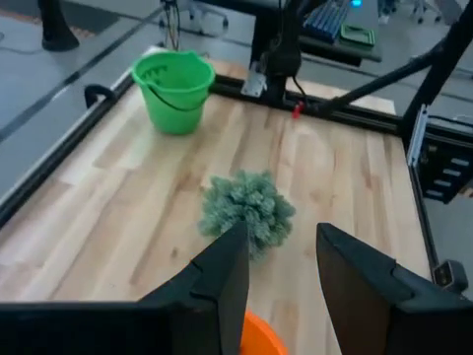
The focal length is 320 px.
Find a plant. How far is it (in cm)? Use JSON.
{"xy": [242, 198], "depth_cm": 46.1}
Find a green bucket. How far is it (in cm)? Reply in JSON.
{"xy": [171, 74], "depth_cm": 73.6}
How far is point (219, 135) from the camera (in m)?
0.744
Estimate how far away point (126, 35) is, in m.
2.781
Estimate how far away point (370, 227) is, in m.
0.623
